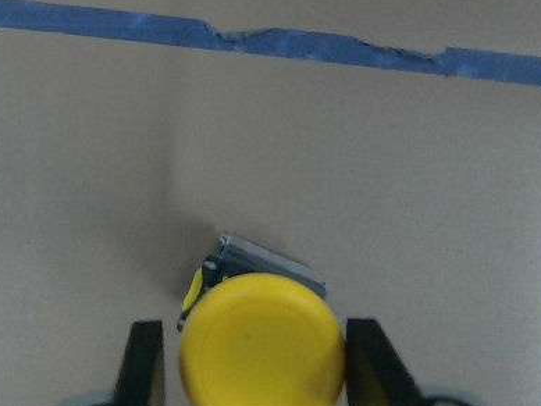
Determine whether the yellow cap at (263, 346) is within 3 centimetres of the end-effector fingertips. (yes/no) Yes.
